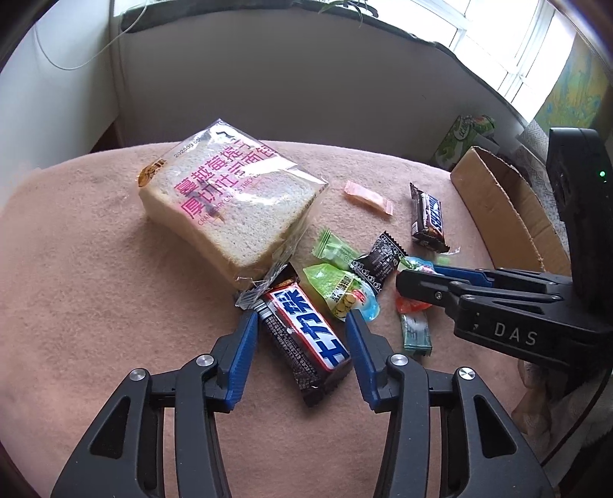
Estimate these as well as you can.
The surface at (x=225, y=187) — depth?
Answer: The surface at (x=225, y=187) has a depth from the camera of 5.1 inches.
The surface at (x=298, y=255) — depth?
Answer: The surface at (x=298, y=255) has a depth from the camera of 6.2 inches.
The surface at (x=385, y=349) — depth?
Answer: The surface at (x=385, y=349) has a depth from the camera of 3.3 inches.
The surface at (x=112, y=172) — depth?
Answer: The surface at (x=112, y=172) has a depth from the camera of 6.4 inches.
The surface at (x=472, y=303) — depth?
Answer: The surface at (x=472, y=303) has a depth from the camera of 3.0 inches.
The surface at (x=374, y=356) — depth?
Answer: The surface at (x=374, y=356) has a depth from the camera of 3.1 inches.
